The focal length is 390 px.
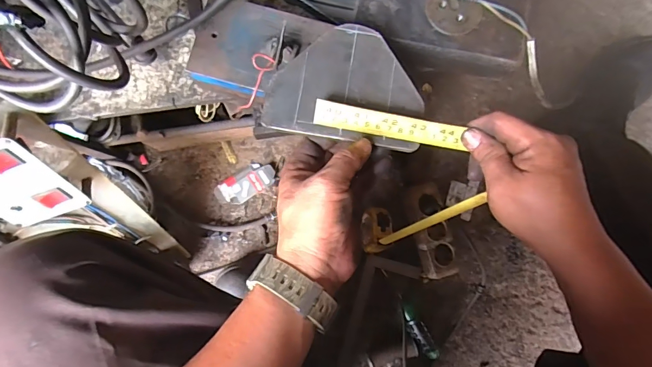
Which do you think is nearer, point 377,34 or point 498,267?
point 377,34

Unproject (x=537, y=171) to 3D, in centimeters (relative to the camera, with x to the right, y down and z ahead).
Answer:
(15.8, -0.9, 29.3)

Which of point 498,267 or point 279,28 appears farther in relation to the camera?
point 498,267

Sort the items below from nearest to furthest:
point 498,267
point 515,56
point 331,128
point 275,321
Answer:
point 275,321
point 331,128
point 515,56
point 498,267

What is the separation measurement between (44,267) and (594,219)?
15.30 inches

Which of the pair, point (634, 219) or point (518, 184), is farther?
point (634, 219)

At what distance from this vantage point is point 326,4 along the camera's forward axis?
40.6cm

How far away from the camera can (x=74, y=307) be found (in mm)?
253

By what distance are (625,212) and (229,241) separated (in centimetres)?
56.9

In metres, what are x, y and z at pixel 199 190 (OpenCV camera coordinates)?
(-0.225, 0.012, 0.700)

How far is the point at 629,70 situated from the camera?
61.4 cm

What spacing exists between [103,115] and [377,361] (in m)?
0.557

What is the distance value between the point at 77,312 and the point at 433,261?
0.538 m

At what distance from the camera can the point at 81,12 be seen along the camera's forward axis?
269mm

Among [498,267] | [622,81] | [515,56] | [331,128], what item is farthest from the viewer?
[498,267]

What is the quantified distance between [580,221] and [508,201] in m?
0.050

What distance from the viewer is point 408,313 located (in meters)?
0.680

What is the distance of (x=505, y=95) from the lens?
29.47 inches

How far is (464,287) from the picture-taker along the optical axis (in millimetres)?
710

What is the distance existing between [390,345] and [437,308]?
106mm

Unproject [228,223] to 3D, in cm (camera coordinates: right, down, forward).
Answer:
(-17.5, 7.1, 70.5)

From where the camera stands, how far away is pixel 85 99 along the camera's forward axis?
403mm

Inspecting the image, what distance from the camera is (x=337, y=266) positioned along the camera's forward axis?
1.019 feet
